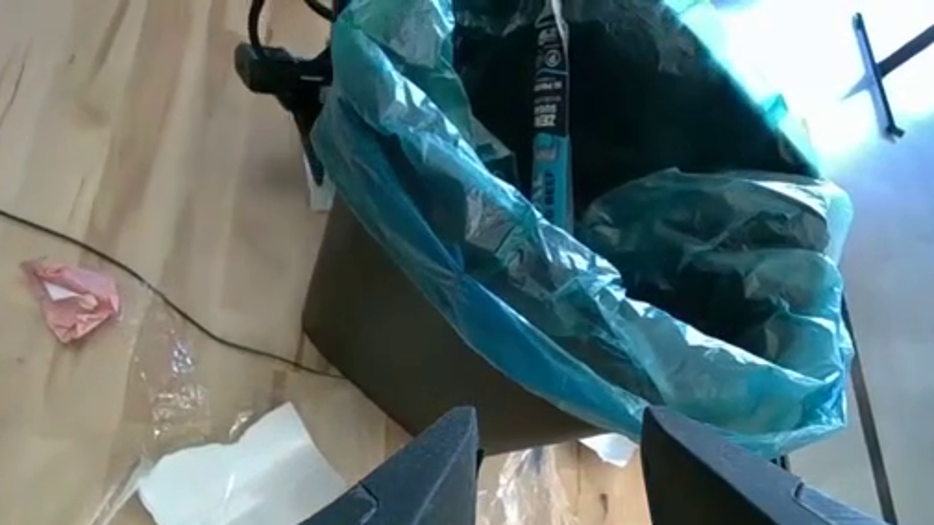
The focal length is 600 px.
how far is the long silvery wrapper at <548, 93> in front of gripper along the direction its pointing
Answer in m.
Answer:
0.208
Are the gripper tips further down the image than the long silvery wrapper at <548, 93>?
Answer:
yes
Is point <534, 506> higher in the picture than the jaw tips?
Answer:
no
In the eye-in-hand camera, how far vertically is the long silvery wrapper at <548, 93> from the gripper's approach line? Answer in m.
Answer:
0.062 up
